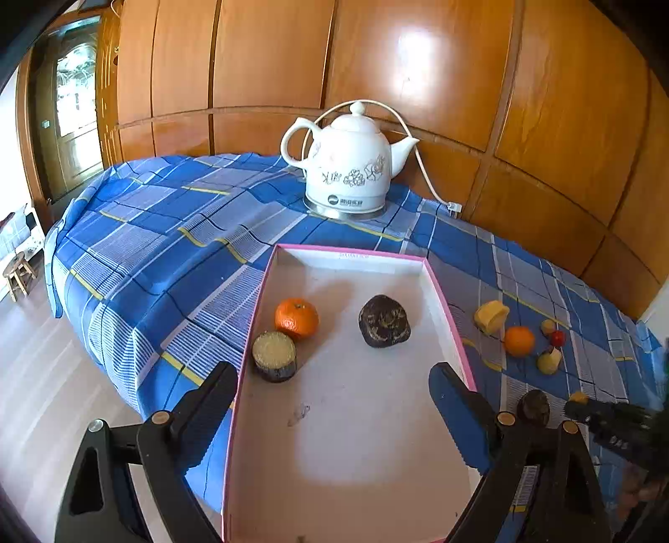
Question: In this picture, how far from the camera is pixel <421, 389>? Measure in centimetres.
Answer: 21.0 cm

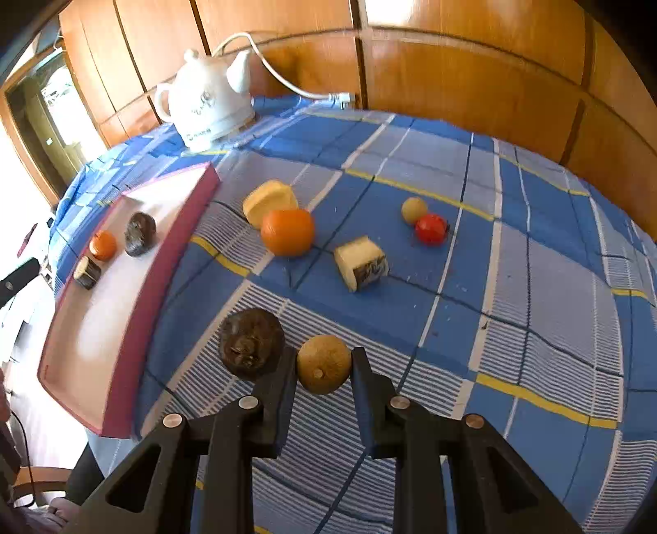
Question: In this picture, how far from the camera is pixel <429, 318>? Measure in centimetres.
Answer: 15.9 cm

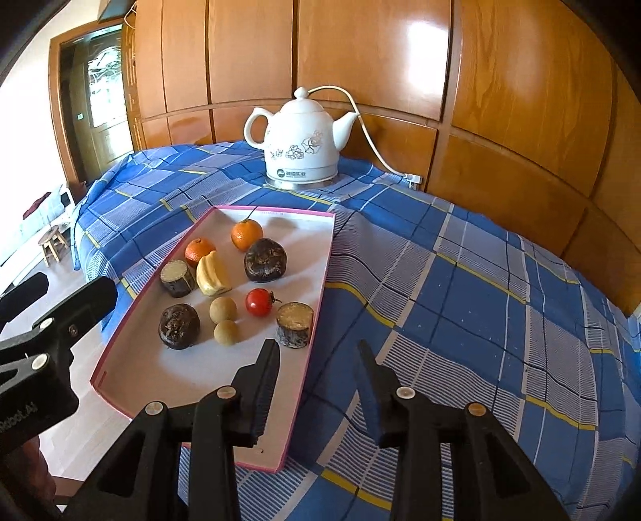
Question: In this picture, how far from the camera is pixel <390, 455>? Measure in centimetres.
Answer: 14.4 cm

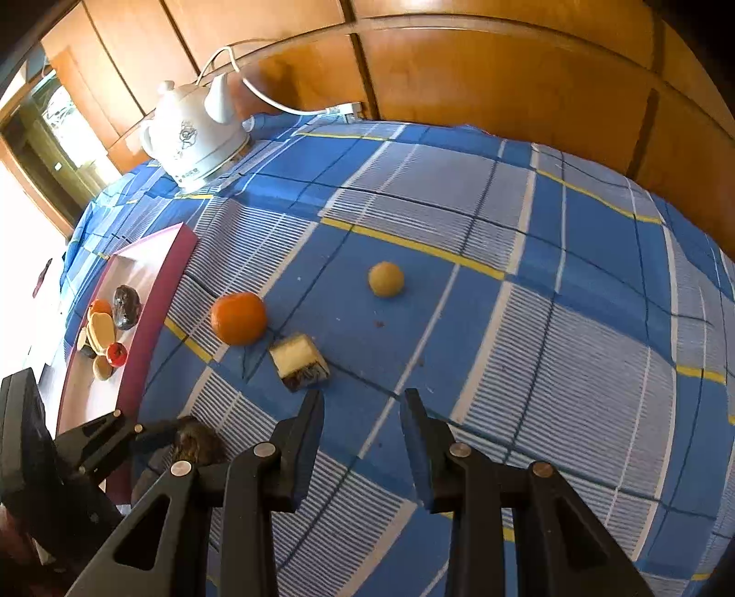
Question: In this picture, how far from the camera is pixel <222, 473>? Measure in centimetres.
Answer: 6.9 cm

